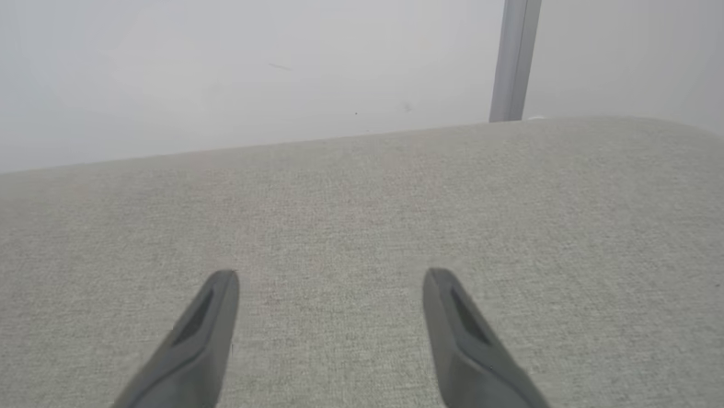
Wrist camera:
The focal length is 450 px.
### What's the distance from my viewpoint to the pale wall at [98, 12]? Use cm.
45.0 cm

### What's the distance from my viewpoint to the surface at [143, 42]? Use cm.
47.5 cm

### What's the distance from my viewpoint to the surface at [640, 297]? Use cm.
22.5 cm

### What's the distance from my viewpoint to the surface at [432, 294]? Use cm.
10.0 cm

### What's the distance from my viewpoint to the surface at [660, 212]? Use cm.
28.6 cm

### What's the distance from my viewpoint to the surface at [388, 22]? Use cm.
51.3 cm

